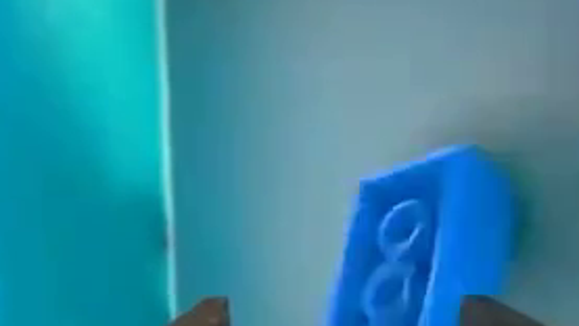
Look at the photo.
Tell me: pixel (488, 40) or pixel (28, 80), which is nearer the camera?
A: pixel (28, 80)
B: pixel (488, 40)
B
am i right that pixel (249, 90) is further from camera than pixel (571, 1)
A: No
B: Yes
B
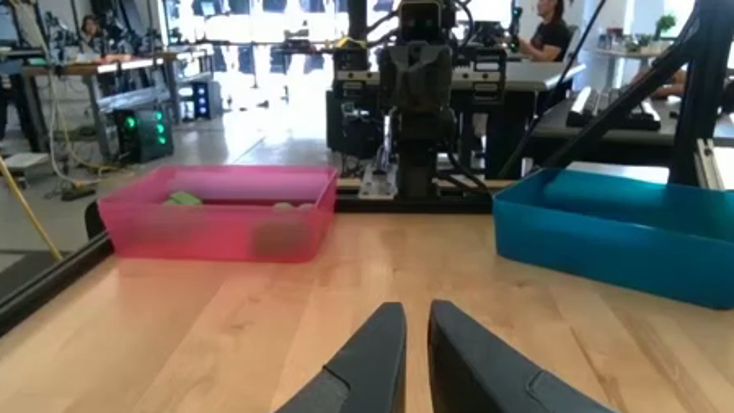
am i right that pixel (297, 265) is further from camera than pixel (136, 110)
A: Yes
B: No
B
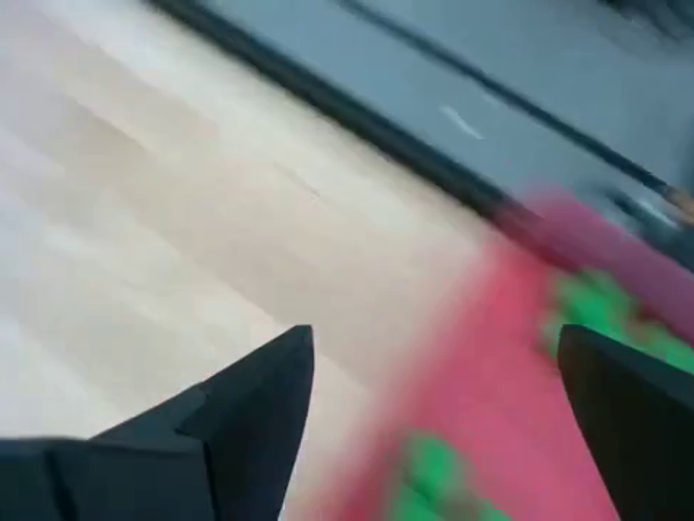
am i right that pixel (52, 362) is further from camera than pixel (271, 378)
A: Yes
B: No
A
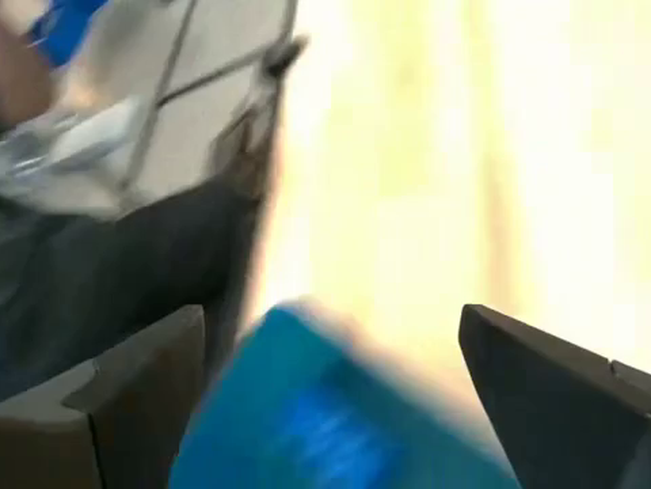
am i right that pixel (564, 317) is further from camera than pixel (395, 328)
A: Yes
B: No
B
